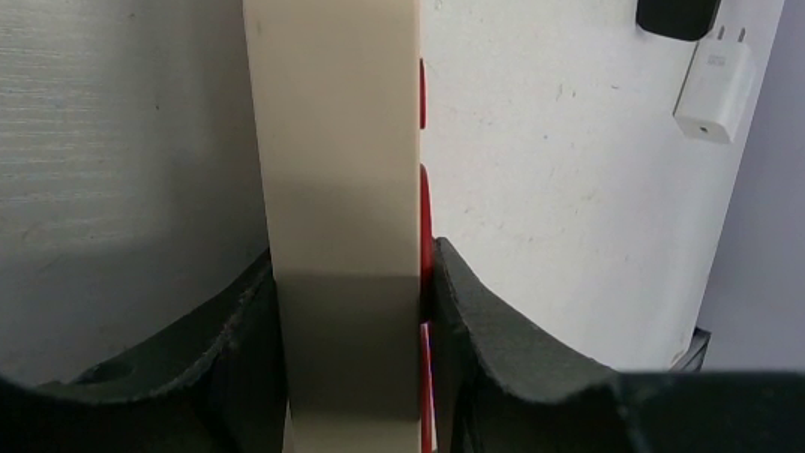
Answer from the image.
Length of the small white charger at (721, 75), in meters? A rough figure will do. Answer in a sentence.
Answer: At full length, the small white charger at (721, 75) measures close to 0.07 m.
Find the depth of the small white charger at (721, 75). Give it in meters. A rough figure will do. Answer in a sentence.
Answer: From the viewpoint of this photo, the small white charger at (721, 75) is 0.37 m away.
What is the direct line distance between the cream-coloured plastic socket strip at (332, 8) and the small white charger at (721, 75), in meters? A rough figure will do. Answer in a sentence.
Answer: The distance from the cream-coloured plastic socket strip at (332, 8) to the small white charger at (721, 75) is 0.36 m.
